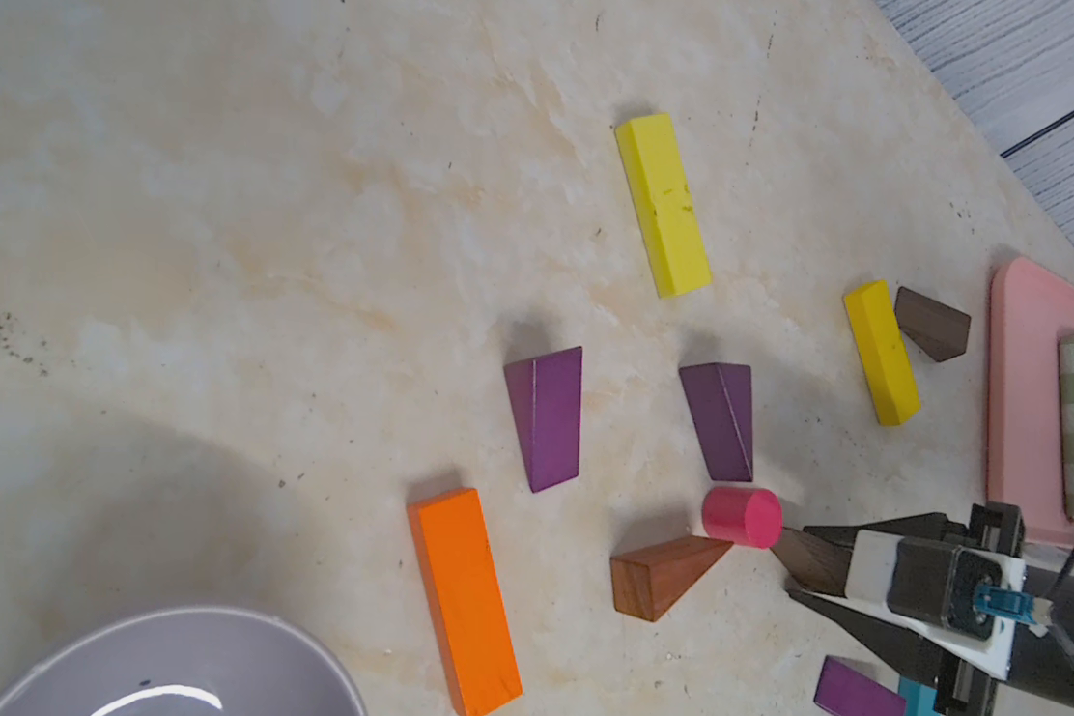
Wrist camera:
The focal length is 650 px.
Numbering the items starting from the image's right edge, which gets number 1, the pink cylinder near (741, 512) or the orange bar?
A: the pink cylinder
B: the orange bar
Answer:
A
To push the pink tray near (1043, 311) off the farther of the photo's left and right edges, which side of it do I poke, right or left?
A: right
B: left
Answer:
A
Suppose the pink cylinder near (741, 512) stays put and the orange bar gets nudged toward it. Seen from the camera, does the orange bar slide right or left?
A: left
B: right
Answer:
B
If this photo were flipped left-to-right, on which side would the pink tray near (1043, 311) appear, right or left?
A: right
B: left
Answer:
B
